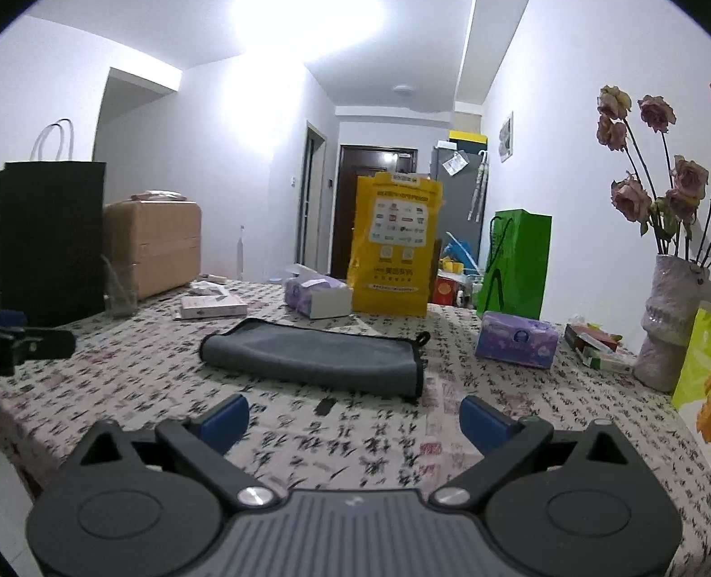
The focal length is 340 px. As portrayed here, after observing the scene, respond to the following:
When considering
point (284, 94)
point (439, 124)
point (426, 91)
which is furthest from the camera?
point (439, 124)

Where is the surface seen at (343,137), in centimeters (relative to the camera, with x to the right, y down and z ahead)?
(-19.1, -234.7, 483.2)

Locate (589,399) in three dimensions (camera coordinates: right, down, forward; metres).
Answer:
(0.340, 0.153, 0.377)

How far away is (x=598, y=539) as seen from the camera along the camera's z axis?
1.25 inches

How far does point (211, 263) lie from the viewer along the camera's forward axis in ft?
10.24

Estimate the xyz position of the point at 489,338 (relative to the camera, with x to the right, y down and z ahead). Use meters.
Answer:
(0.216, 0.077, 0.505)

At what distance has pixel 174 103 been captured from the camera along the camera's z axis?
9.632 ft

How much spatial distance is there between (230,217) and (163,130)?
1447 mm

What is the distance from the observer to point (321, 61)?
3.08 m

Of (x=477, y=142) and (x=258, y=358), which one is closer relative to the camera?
(x=258, y=358)

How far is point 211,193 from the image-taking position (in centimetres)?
301.0

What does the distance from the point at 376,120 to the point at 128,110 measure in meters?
3.51

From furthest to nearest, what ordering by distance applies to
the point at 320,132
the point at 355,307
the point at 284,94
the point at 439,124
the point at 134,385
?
1. the point at 439,124
2. the point at 320,132
3. the point at 284,94
4. the point at 355,307
5. the point at 134,385

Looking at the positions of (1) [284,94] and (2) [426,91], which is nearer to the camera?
(1) [284,94]

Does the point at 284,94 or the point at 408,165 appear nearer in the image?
the point at 284,94

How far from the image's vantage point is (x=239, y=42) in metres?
2.54

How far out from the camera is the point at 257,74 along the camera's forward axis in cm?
278.7

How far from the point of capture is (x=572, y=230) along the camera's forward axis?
1098 mm

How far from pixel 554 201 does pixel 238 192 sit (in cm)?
267.5

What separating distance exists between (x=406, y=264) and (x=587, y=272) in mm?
737

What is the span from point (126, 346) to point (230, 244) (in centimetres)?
282.4

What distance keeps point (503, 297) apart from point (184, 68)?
4.09 meters

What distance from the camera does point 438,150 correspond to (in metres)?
3.08
